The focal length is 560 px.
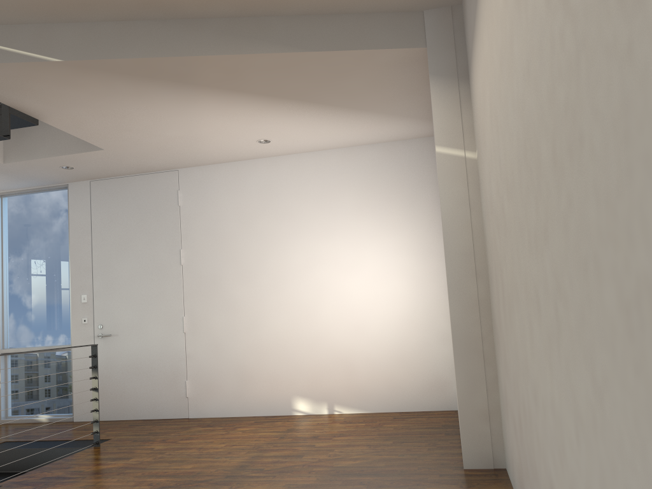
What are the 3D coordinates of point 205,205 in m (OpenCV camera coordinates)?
(-1.07, -0.48, 4.99)

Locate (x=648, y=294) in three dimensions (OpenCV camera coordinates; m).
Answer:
(0.35, 0.04, 0.61)

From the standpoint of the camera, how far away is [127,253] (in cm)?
511

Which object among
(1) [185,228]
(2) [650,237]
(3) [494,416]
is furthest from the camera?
(1) [185,228]

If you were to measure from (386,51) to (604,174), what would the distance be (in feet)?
8.30

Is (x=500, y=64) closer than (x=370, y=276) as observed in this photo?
Yes

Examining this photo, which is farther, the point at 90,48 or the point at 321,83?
the point at 321,83

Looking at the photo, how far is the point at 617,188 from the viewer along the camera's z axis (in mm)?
683

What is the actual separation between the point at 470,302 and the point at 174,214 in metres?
3.08

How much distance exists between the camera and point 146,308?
198 inches

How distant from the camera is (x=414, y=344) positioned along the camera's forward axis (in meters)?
4.51

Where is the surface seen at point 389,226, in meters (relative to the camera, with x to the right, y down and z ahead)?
(0.52, -0.27, 4.63)

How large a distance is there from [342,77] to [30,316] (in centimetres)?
388

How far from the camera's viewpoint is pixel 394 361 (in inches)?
178

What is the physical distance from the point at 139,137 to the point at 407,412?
2.94 meters

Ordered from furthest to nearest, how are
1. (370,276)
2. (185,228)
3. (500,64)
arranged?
(185,228) > (370,276) > (500,64)

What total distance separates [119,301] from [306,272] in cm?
175

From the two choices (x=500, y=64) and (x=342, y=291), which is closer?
(x=500, y=64)

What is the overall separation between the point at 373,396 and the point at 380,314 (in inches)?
25.8

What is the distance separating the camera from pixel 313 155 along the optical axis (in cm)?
482

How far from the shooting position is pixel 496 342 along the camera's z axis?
2670 millimetres

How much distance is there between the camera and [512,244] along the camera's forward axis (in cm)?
175

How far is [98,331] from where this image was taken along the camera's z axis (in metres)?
5.11
